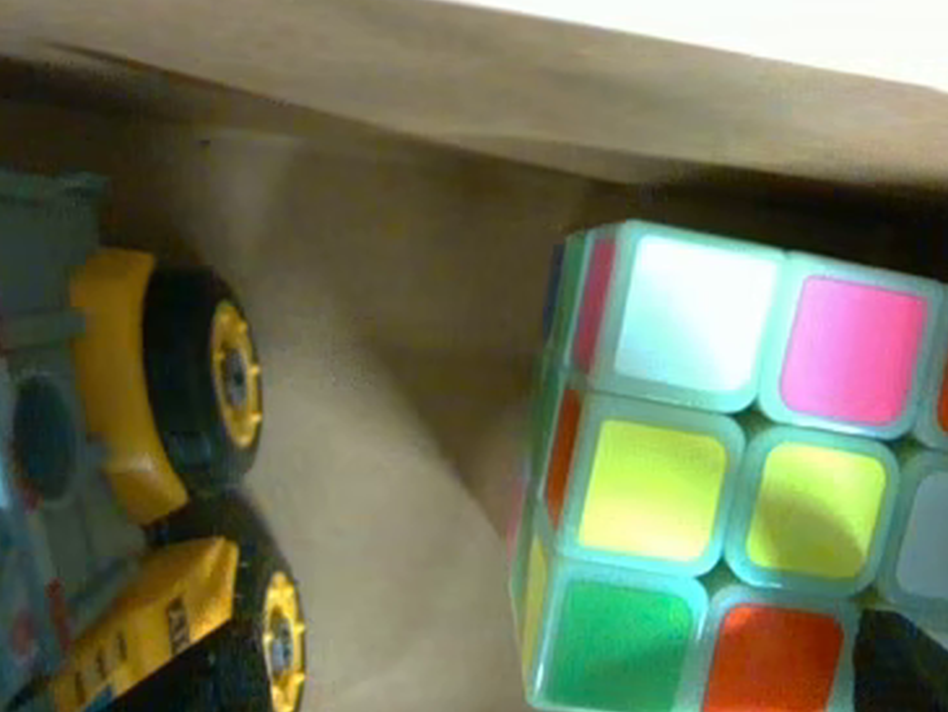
Prompt: How wide does the hand have to open to take the cube at (x=850, y=328)? [cm] Number only.
Response: 1.9

